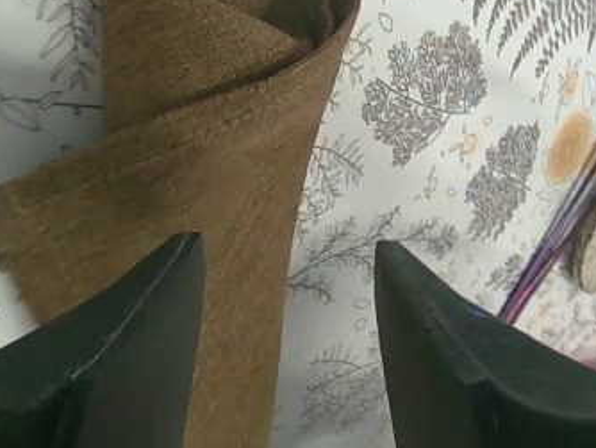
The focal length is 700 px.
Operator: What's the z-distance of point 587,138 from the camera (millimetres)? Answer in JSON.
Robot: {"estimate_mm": 383}
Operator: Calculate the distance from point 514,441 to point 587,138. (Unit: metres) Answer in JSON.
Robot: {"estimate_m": 0.362}
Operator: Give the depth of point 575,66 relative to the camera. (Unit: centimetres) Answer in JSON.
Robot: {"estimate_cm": 33.9}
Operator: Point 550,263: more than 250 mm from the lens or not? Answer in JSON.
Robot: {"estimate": true}
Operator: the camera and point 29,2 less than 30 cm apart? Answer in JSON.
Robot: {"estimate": true}
